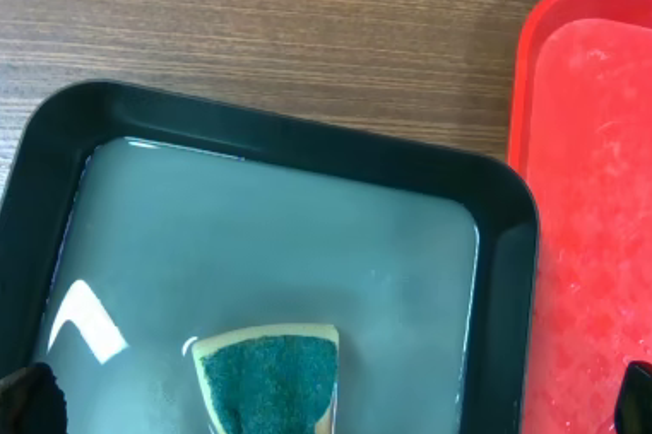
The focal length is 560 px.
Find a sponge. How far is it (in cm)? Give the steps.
Pixel: (272, 412)
Opposite edges: (213, 423), (334, 412)
Apparent size = √((334 − 213)² + (423 − 412)²) = 121 px
Actual size ≈ 4.3 cm
Depth = focal length × actual size / apparent size = 560 × 4.3 / 121 = 19.9 cm
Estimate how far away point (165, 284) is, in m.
0.225
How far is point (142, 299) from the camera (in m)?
0.223
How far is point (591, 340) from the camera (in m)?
0.240
